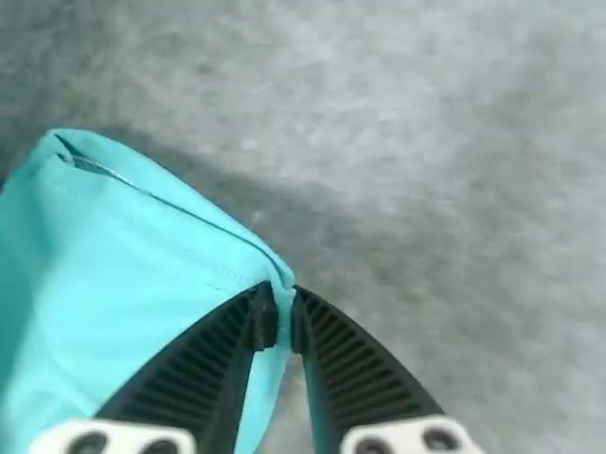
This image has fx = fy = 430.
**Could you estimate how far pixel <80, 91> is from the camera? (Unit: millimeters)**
About 154 millimeters.

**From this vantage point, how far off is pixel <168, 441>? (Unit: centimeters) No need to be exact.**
About 7 centimeters.

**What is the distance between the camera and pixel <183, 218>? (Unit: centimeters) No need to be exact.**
About 15 centimeters.

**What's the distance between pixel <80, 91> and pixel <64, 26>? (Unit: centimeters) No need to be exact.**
About 2 centimeters.

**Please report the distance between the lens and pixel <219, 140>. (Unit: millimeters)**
About 165 millimeters.

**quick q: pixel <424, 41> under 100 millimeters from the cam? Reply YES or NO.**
NO.

